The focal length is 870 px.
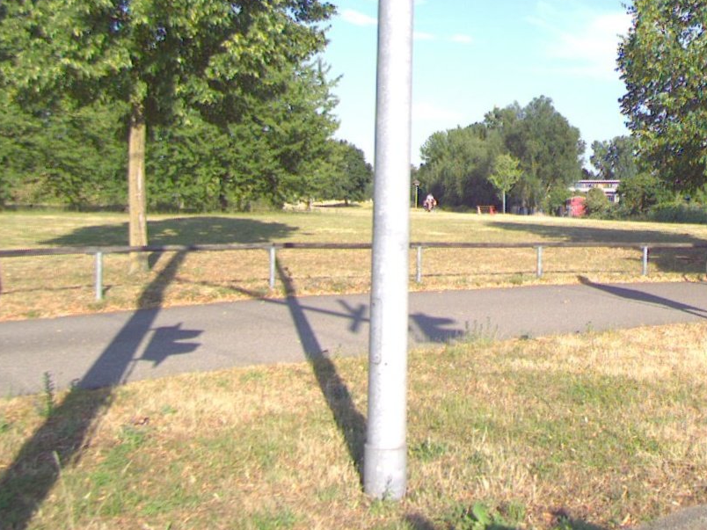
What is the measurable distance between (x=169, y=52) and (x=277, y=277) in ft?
12.0

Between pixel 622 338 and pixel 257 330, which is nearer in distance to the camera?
pixel 622 338

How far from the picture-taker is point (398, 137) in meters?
4.22

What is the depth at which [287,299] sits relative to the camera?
39.7 ft

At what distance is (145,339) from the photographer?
364 inches

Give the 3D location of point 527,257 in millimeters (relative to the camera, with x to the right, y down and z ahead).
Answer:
(3677, -134, 18152)

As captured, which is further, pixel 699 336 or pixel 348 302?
pixel 348 302

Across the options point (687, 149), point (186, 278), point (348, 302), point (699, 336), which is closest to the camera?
point (699, 336)

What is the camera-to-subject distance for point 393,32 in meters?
4.16

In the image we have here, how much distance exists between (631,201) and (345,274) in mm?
63637

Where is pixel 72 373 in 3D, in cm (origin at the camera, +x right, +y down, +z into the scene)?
(-227, 86, 767)

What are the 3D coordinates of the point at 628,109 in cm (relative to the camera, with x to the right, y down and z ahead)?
(663, -362, 2029)

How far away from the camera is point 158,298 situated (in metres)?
11.7

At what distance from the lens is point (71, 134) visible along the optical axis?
140 ft

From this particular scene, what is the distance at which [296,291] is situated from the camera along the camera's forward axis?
12.5 m

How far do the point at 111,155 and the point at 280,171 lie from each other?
7402 millimetres

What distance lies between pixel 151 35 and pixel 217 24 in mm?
992

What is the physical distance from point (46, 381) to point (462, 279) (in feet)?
25.4

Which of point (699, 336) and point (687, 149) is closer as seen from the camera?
point (699, 336)

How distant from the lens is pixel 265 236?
2251 centimetres

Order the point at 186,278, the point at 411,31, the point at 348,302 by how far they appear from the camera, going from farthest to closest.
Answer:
the point at 186,278 → the point at 348,302 → the point at 411,31

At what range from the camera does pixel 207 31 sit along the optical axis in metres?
12.8

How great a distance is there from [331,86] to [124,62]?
2837 centimetres
